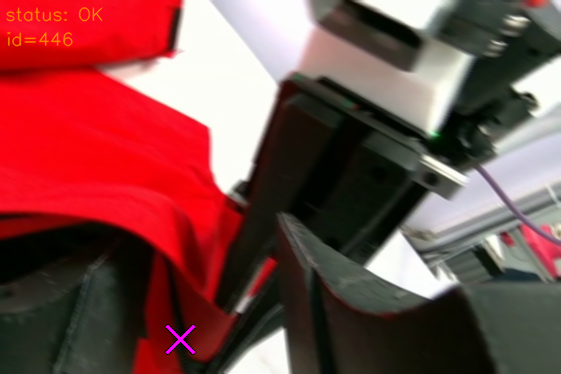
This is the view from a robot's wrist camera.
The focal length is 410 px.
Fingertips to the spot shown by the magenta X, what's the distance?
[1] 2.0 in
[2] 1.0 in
1
